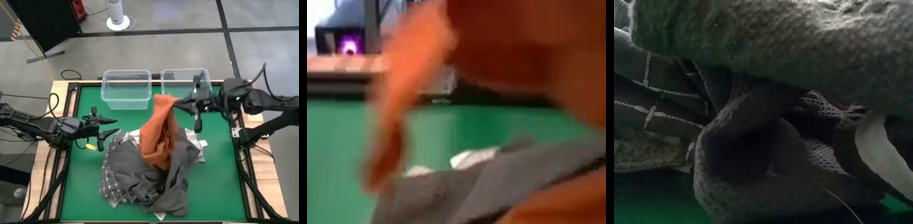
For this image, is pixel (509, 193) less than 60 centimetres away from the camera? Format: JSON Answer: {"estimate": true}
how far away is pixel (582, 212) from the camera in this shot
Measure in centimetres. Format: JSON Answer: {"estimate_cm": 27.4}
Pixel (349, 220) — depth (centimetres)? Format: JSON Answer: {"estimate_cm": 49.2}
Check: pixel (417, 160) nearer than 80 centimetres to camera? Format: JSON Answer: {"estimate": true}
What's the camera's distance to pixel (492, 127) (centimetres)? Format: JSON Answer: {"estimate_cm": 67.8}
